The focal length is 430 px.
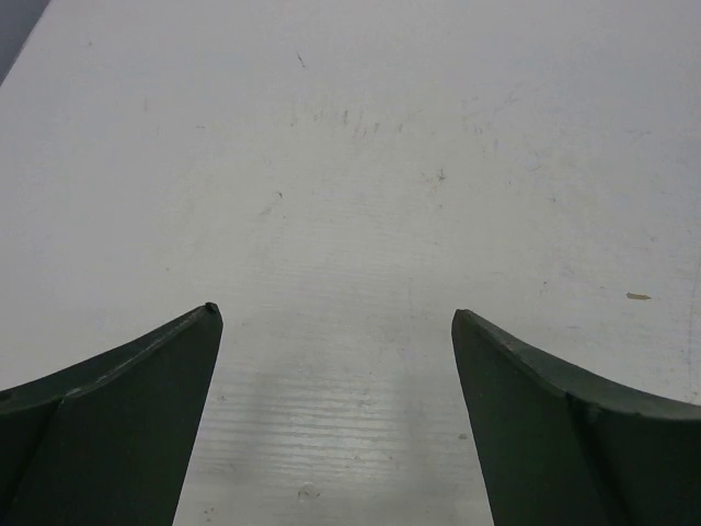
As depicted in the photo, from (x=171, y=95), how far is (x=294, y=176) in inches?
4.19

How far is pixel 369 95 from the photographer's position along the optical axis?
28.6 centimetres

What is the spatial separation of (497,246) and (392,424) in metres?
0.112

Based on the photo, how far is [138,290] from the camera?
0.219m

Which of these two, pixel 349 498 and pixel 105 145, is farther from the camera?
pixel 105 145

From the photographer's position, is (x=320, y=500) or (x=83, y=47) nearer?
(x=320, y=500)

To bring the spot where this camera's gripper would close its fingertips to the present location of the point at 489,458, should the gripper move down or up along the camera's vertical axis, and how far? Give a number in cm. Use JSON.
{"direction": "down", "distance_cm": 3.2}

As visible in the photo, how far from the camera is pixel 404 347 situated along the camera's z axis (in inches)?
8.23

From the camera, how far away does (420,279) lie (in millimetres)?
226

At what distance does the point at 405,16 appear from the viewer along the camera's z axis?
0.324 metres

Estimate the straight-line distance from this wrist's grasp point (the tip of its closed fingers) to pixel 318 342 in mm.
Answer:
63

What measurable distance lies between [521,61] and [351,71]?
0.124 meters

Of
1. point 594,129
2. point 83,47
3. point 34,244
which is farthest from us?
point 83,47

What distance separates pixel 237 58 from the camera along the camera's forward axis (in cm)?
29.8

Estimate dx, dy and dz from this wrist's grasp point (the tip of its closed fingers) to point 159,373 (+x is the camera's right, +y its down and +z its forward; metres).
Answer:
(-0.041, 0.008, -0.045)

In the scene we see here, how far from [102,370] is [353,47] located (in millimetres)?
287

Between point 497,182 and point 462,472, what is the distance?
0.162 m

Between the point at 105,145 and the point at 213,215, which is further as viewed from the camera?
the point at 105,145

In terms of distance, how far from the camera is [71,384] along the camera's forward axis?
0.082 metres

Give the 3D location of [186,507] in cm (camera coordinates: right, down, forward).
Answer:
(-6.7, 9.9, 17.6)

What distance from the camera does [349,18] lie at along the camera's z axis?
1.056 ft

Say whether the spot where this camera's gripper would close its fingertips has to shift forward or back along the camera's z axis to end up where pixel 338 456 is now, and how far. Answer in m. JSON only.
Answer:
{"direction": "forward", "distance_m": 0.037}

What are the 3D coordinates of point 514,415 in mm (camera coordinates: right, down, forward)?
(36, 32, 92)

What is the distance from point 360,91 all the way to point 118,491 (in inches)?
10.40

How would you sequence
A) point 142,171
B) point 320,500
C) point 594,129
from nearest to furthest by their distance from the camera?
point 320,500, point 142,171, point 594,129

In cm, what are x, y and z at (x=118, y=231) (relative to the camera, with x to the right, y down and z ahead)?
(-12.5, -2.0, 23.4)

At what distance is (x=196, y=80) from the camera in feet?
0.944
